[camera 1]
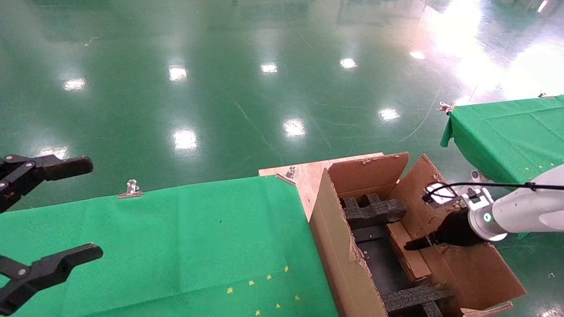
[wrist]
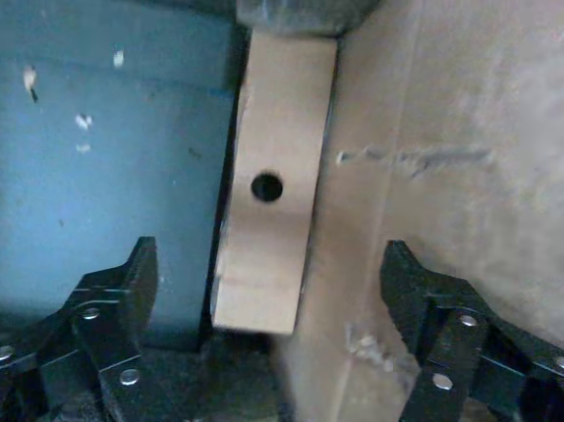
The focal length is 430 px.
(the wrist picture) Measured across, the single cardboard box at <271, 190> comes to 51mm.
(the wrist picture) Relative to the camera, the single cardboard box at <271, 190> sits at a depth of 265mm.
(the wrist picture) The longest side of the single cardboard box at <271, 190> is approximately 180mm.
